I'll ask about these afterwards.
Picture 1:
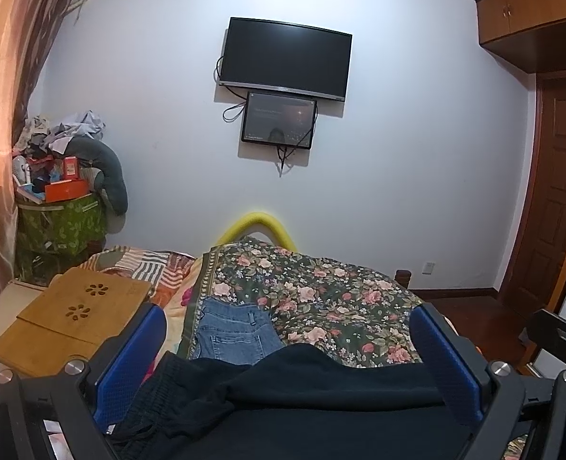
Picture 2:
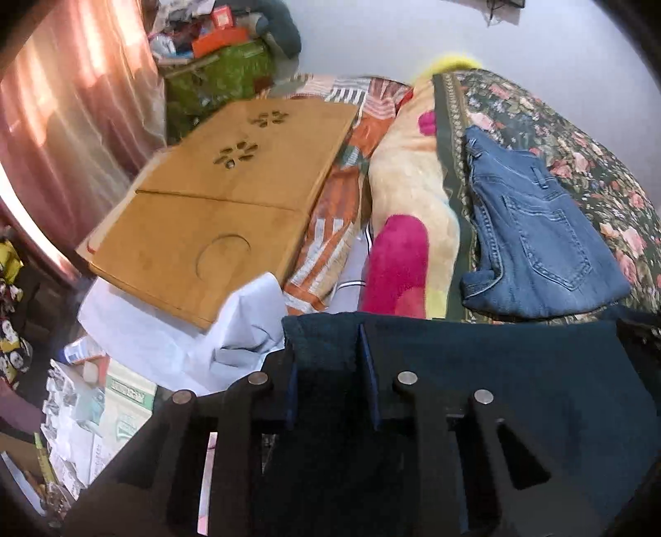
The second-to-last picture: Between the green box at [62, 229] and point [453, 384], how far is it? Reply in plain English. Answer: The green box at [62, 229] lies at a distance from point [453, 384] of about 164 cm.
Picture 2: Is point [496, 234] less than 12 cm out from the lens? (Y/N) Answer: N
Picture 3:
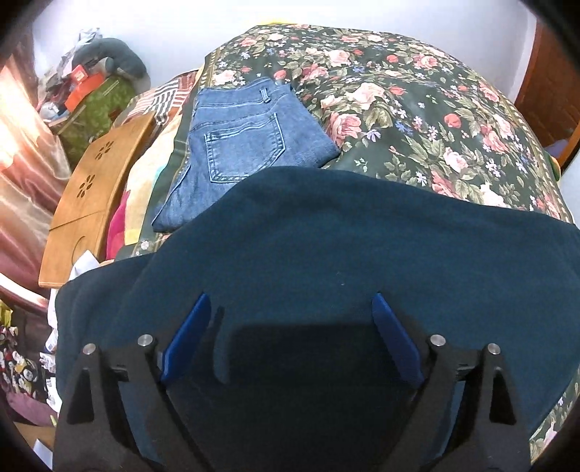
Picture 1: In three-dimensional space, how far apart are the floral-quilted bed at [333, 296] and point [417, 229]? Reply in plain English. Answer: The direct distance between the floral-quilted bed at [333, 296] and point [417, 229] works out to 129 cm.
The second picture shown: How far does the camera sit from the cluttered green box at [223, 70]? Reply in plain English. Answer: The distance from the camera to the cluttered green box at [223, 70] is 77 cm.
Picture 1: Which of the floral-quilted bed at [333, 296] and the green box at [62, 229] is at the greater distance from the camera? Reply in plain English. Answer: Of the floral-quilted bed at [333, 296] and the green box at [62, 229], the more distant from the viewpoint is the green box.
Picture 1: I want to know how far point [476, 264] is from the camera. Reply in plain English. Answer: Relative to the camera, point [476, 264] sits at a depth of 203 cm.
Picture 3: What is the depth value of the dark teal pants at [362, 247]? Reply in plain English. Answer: Measured from the camera, the dark teal pants at [362, 247] is 13 cm away.
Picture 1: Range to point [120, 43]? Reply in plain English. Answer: Point [120, 43] lies at roughly 134 cm from the camera.
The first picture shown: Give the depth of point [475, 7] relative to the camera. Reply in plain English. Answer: Point [475, 7] sits 139 cm from the camera.
